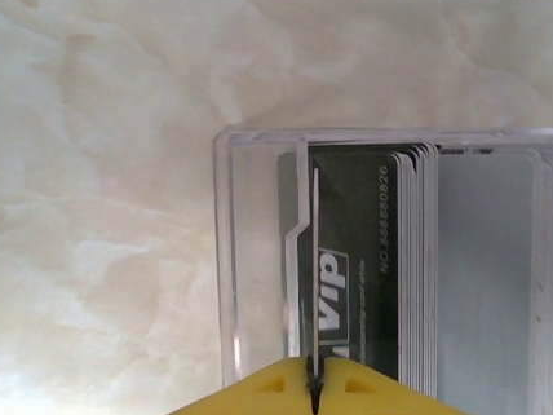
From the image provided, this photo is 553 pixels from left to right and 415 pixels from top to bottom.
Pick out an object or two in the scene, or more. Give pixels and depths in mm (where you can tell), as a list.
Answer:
- dark credit card [346,266]: 139 mm
- clear box [247,255]

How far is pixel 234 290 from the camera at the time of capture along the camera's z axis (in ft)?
0.58

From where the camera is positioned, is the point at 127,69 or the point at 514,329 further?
the point at 127,69

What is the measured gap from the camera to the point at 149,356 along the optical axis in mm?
172

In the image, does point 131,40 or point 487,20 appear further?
point 487,20

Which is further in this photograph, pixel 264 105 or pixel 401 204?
pixel 264 105

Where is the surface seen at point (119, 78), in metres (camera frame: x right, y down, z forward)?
(-0.049, -0.040, 0.161)

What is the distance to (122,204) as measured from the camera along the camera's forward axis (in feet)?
0.54

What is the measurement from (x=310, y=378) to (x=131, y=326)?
103 mm

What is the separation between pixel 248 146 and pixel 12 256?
8.0 centimetres

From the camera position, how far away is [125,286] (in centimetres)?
16.8

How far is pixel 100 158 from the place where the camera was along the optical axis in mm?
163

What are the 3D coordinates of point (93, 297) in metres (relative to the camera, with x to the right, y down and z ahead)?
(-0.058, 0.029, 0.167)

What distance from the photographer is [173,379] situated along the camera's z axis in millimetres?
175

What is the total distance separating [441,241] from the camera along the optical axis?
0.13 meters

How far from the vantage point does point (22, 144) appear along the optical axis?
0.518 feet

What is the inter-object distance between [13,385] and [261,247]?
88 mm

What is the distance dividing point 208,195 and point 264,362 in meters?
0.06
